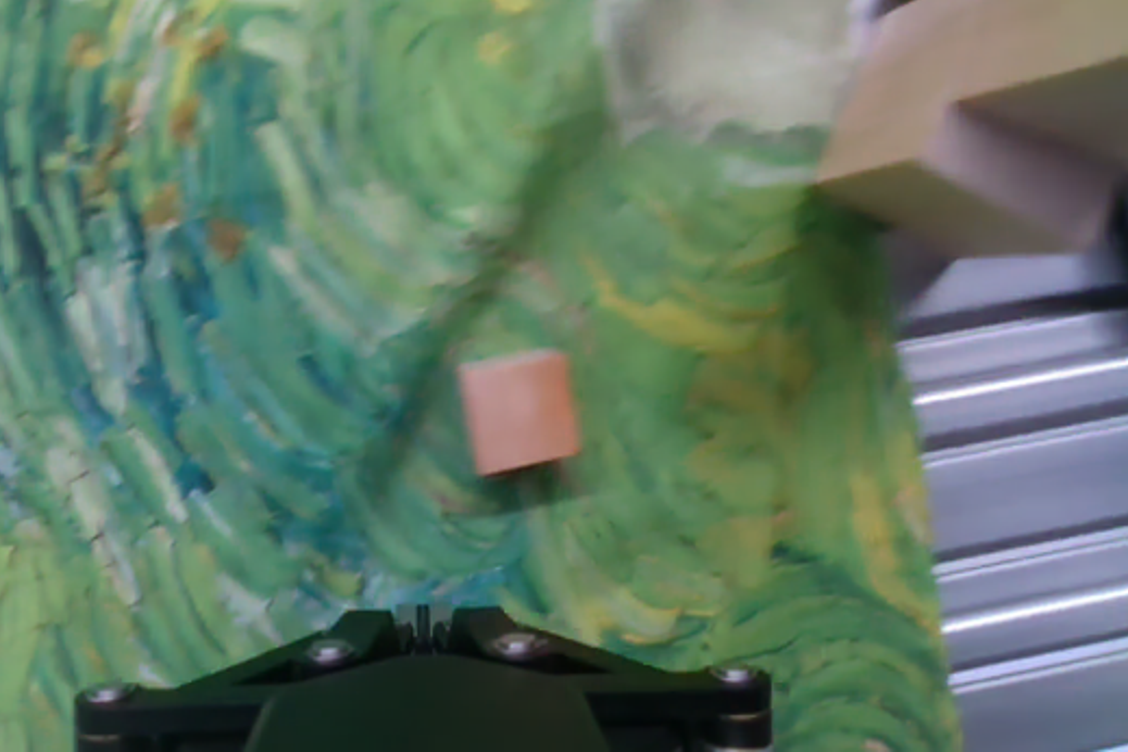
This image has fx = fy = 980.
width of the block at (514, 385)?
approx. 3.3 cm
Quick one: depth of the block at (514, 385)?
approx. 29.3 cm
